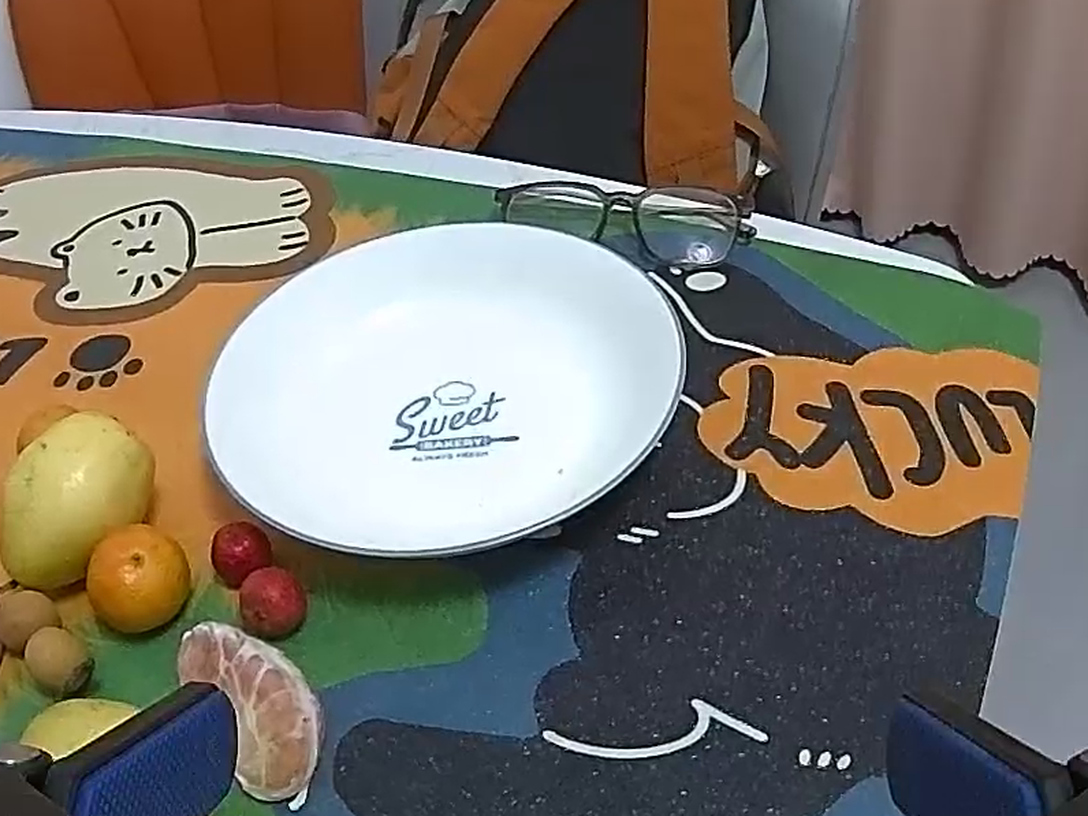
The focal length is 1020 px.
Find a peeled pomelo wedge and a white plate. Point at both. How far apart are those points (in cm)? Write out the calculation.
Peeled pomelo wedge: at (279, 715), depth ≈ 33.3 cm
White plate: at (446, 388), depth ≈ 46.2 cm
Gap in the image plane ≈ 12.7 cm
Depth gap = 46.2 - 33.3 = 12.9 cm
Distance = √(gap in the image plane² + depth gap²) = √(12.7² + 12.9²) = 18.1 cm
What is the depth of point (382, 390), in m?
0.465
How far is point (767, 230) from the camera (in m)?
0.544
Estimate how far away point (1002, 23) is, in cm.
137.3
